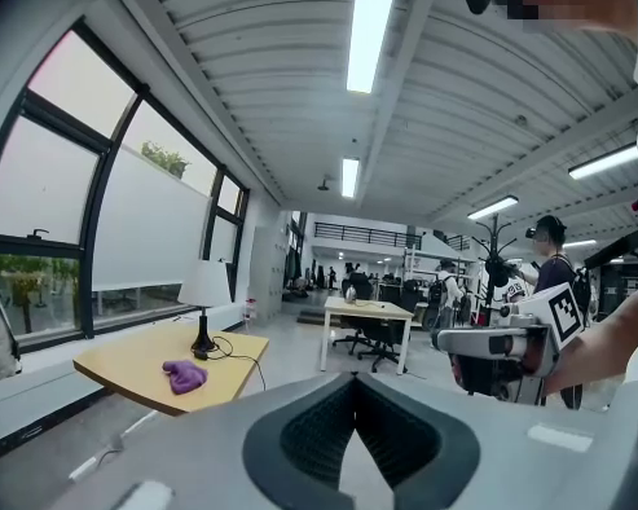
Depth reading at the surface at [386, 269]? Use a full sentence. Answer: The surface at [386, 269] is at a depth of 515 cm.
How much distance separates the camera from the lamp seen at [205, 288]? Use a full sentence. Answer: The lamp seen at [205, 288] has a depth from the camera of 69 cm.
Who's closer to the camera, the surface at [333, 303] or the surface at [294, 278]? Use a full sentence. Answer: When the surface at [333, 303] and the surface at [294, 278] are compared by distance to the camera, the closer is the surface at [333, 303].
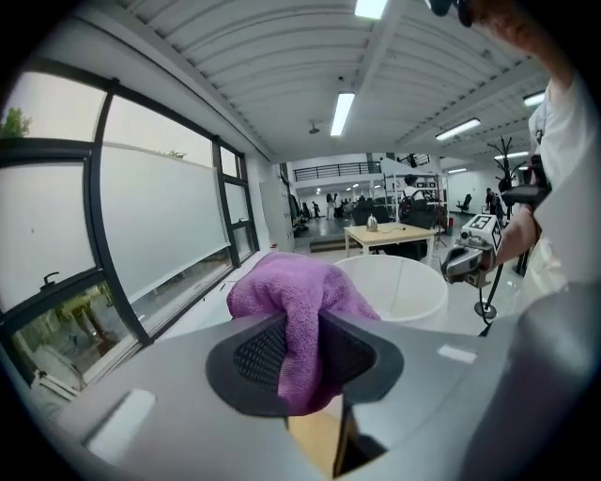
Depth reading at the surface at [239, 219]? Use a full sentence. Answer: The surface at [239, 219] is at a depth of 257 cm.
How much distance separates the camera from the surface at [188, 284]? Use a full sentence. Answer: The surface at [188, 284] has a depth from the camera of 131 cm.
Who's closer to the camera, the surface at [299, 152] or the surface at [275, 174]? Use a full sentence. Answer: When the surface at [299, 152] and the surface at [275, 174] are compared by distance to the camera, the closer is the surface at [299, 152].
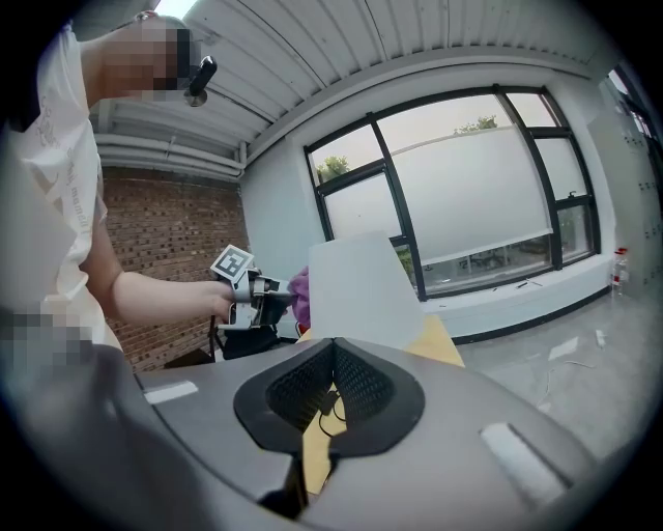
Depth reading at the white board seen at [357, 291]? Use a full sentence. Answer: The white board seen at [357, 291] is at a depth of 21 cm.
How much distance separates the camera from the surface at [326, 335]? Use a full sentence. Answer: The surface at [326, 335] has a depth from the camera of 22 cm.
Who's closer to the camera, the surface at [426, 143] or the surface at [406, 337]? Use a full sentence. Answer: When the surface at [426, 143] and the surface at [406, 337] are compared by distance to the camera, the closer is the surface at [406, 337].
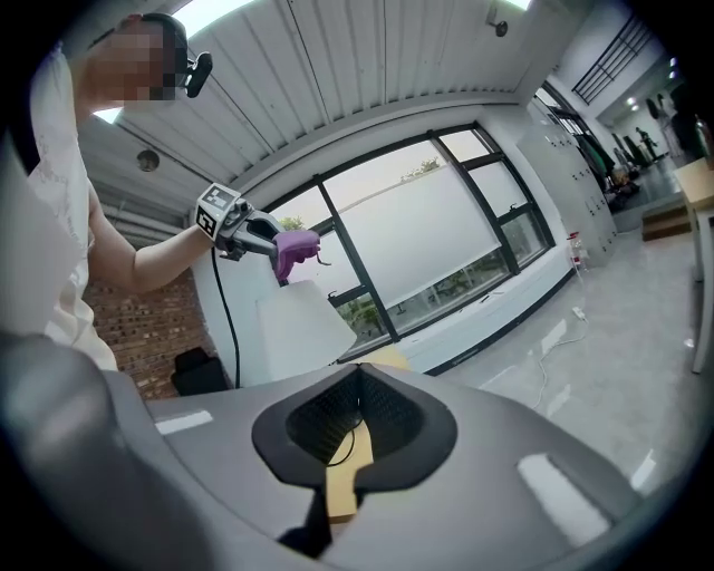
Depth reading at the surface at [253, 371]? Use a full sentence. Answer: The surface at [253, 371] is at a depth of 161 cm.
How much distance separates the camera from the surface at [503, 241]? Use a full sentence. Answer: The surface at [503, 241] has a depth from the camera of 163 cm.
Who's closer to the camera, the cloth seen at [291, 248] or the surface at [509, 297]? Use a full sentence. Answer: When the cloth seen at [291, 248] and the surface at [509, 297] are compared by distance to the camera, the closer is the cloth seen at [291, 248].
